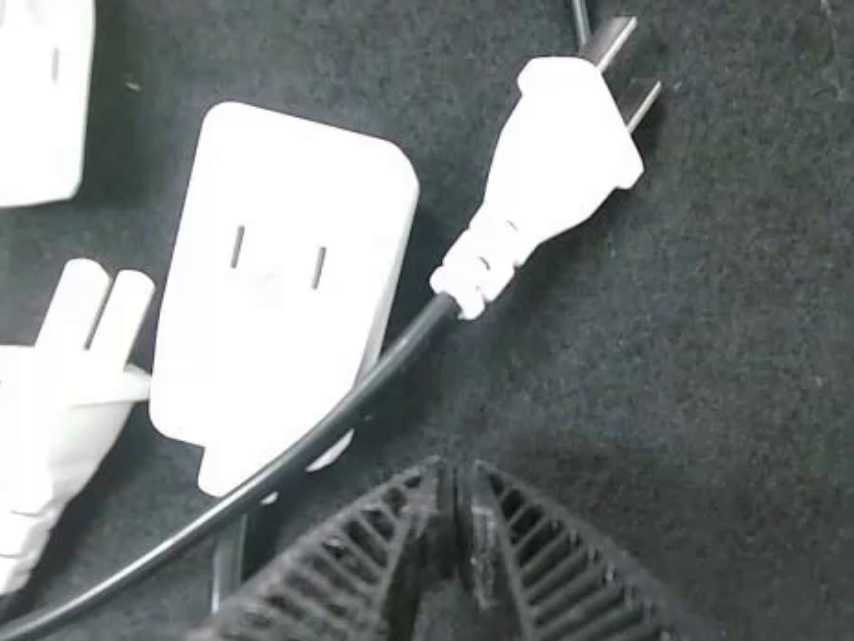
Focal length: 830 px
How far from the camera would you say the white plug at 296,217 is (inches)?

4.7 in

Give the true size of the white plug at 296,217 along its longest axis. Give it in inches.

2.1 in

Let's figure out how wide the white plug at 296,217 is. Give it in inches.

1.2 in

